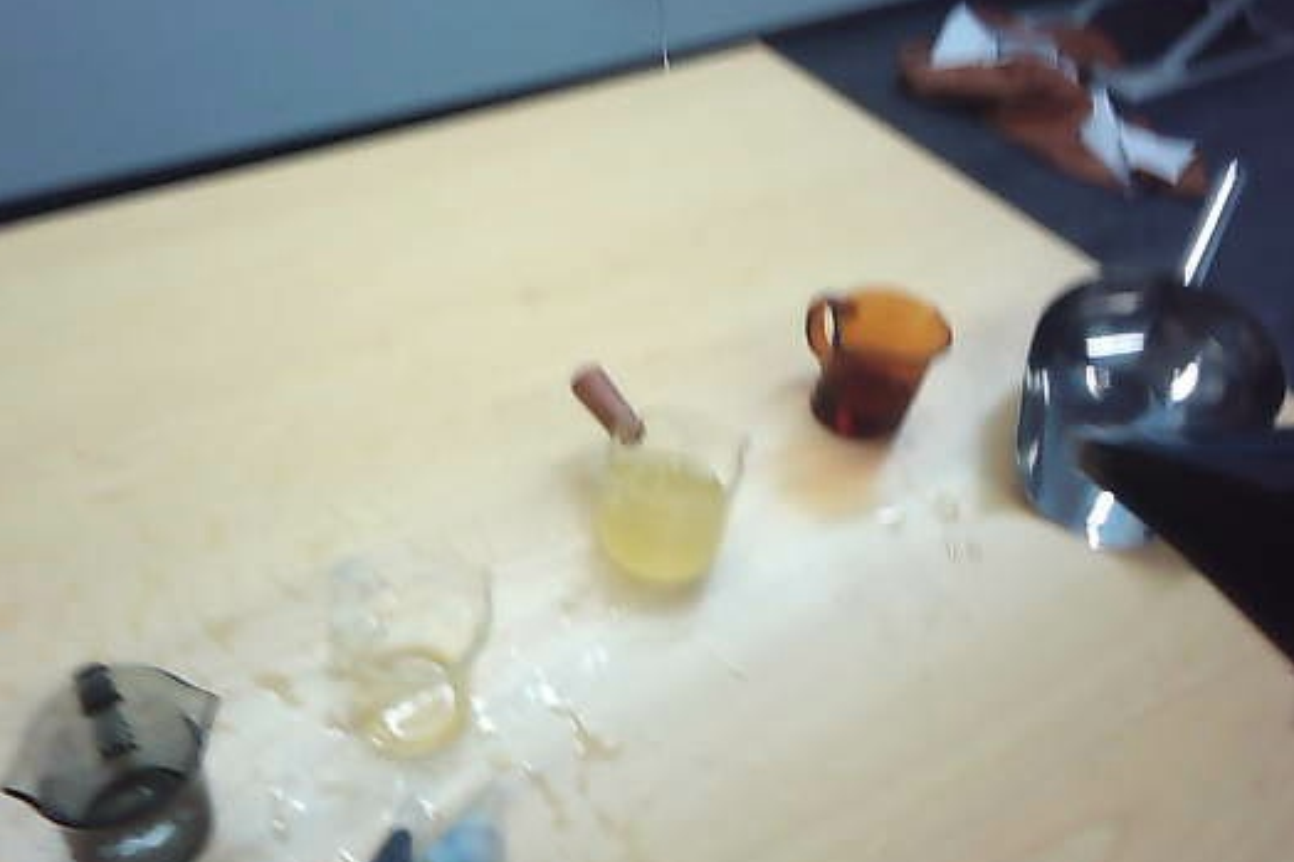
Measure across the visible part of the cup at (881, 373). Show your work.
True span ≈ 7.7 cm
Edge pixels: (875, 287), (886, 435)
Span in pixels = √((886 − 875)² + (435 − 287)²) = 148 px
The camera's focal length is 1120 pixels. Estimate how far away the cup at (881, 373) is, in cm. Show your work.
Distance from the camera = focal length × true span / span in pixels = 1120 × 7.7 / 148 = 58.3 cm
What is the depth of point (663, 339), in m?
0.634
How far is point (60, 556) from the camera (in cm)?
49.4
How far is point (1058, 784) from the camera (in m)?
0.452
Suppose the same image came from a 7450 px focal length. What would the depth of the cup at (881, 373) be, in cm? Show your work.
Distance from the camera = focal length × true span / span in pixels = 7450 × 7.7 / 148 = 387.6 cm
